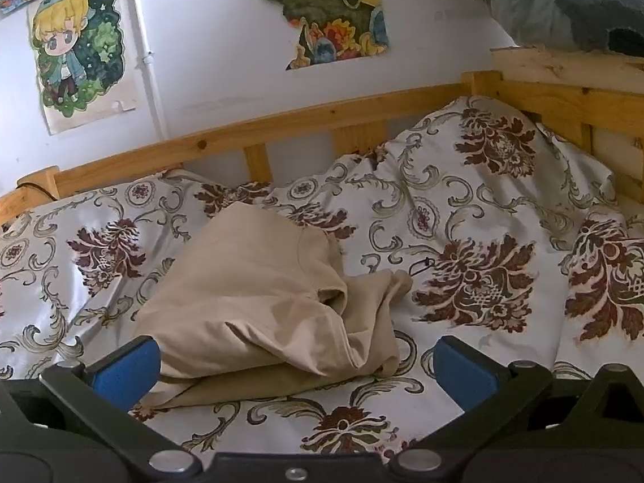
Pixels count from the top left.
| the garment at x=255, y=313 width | 0.322 m |
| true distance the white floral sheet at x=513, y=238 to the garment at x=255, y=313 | 0.326 m |
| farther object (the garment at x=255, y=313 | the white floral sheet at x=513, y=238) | the white floral sheet |
